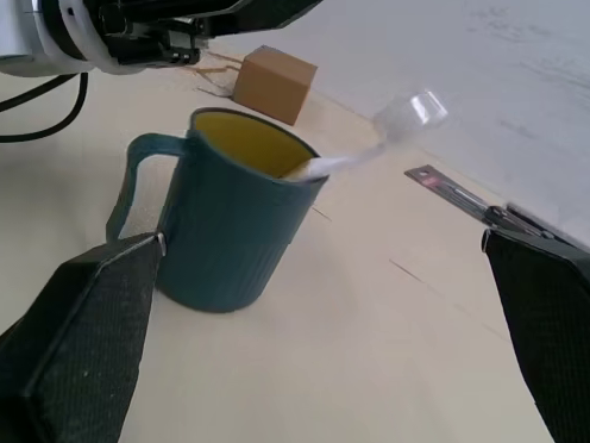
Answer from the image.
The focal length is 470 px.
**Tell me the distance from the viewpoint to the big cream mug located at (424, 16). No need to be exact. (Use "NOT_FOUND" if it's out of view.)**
NOT_FOUND

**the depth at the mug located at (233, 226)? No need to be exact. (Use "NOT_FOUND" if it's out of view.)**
0.24 meters

